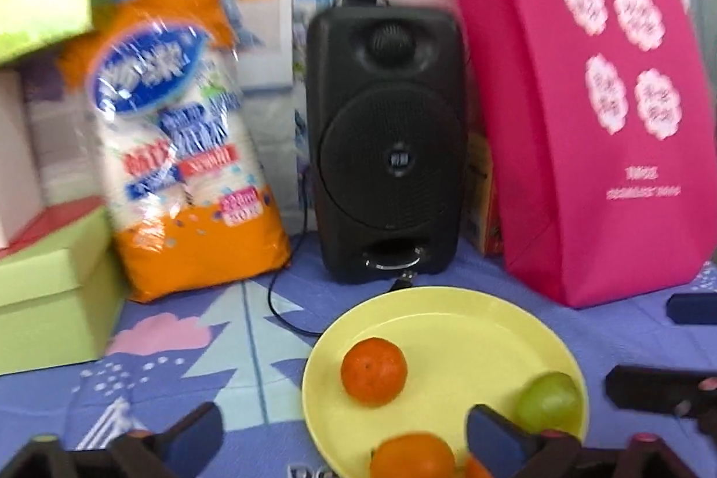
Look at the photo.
[request] In a vertically flipped version of this photo, is the pink bag @ column 600, row 114 on the right or left?
Options: left | right
[reply] right
[request] Once the picture is rotated 180 degrees, which would have the smaller top-origin y pixel value, the green fruit @ column 548, row 401 or the black speaker?
Options: the green fruit | the black speaker
[reply] the green fruit
[request] To give the green fruit @ column 548, row 401 more sideways clearance from the mandarin @ column 374, row 370, which way should the green fruit @ column 548, row 401 be slid in the image, right or left?
Options: left | right
[reply] right
[request] Split the photo with one vertical cut so the green fruit @ column 548, row 401 and the black speaker land in different parts: is the black speaker in the right or left part?
Options: left | right
[reply] left
